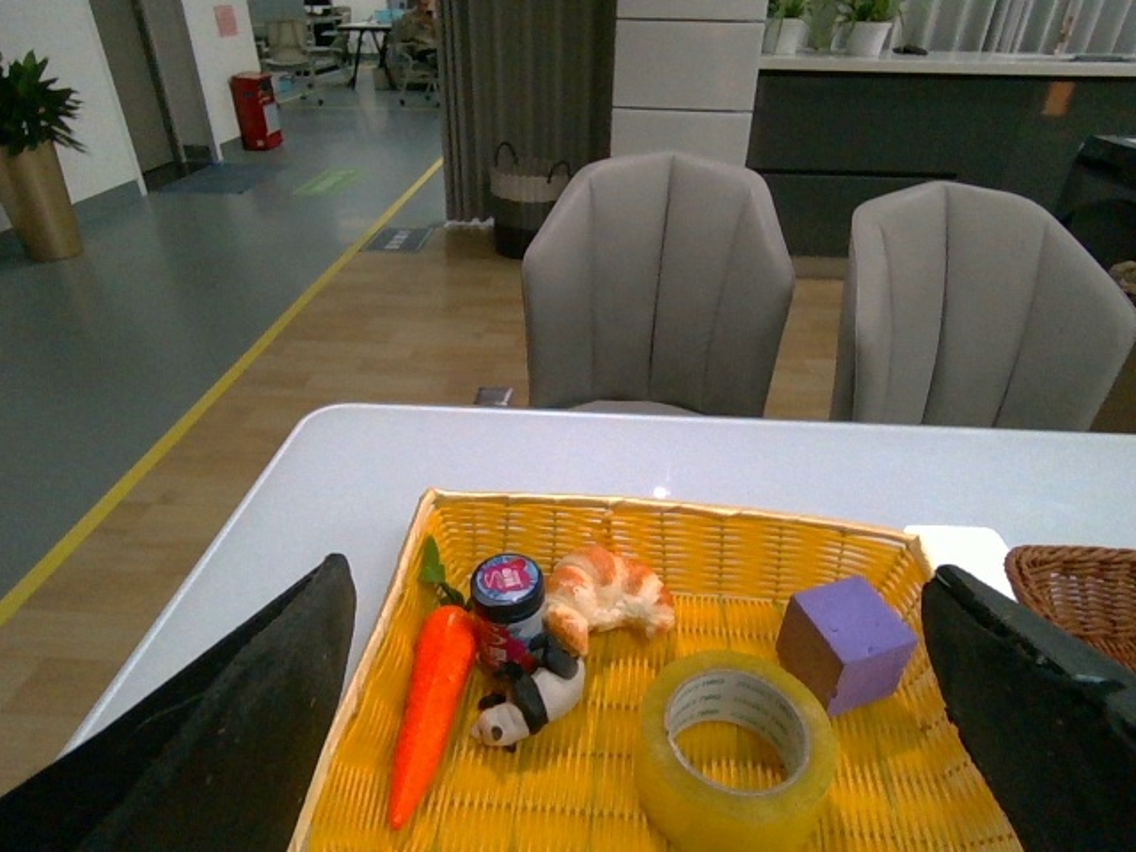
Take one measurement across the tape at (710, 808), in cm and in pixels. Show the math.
Actual size ≈ 10.6 cm
Edges: (638, 752), (835, 752)
Size in the image = 835 - 638 = 197 px
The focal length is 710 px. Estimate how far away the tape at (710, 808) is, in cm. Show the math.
Distance from the camera = focal length × actual size / size in the image = 710 × 10.6 / 197 = 38.2 cm
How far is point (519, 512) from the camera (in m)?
0.537
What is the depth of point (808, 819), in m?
0.357
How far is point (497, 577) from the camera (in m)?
0.441
